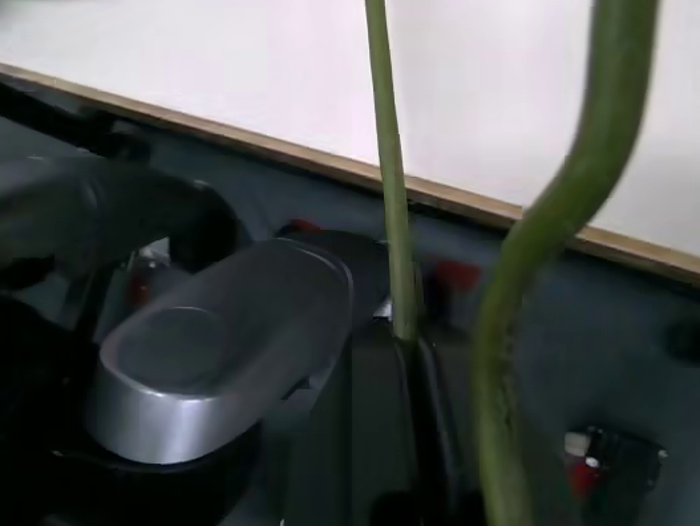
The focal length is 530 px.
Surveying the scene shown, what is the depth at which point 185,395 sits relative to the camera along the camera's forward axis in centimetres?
22.0

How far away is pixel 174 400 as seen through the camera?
218mm

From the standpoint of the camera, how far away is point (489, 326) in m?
0.06

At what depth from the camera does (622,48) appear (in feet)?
0.15

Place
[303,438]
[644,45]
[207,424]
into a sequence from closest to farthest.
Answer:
[644,45] → [303,438] → [207,424]

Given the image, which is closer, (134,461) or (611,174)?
(611,174)

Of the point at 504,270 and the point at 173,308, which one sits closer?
the point at 504,270

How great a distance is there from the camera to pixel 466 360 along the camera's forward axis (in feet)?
0.23

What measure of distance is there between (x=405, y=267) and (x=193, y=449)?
0.17m

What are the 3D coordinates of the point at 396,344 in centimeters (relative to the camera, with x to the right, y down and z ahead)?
(0.7, 1.3, 8.1)

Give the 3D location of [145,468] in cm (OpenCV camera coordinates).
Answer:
(-9.1, 9.1, 22.6)

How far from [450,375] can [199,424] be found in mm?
180

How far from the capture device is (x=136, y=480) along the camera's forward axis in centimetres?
22.3

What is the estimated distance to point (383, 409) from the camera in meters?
0.07

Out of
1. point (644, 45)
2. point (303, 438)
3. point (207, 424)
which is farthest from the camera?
point (207, 424)

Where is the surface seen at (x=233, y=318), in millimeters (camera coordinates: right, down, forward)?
(-57, 27, 255)

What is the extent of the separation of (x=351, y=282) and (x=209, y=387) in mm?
122

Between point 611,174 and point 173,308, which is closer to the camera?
point 611,174

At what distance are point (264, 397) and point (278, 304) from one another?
2.04 inches

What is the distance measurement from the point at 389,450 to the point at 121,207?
43.6 centimetres

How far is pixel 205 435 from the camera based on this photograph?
225mm

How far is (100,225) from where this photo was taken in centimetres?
42.1
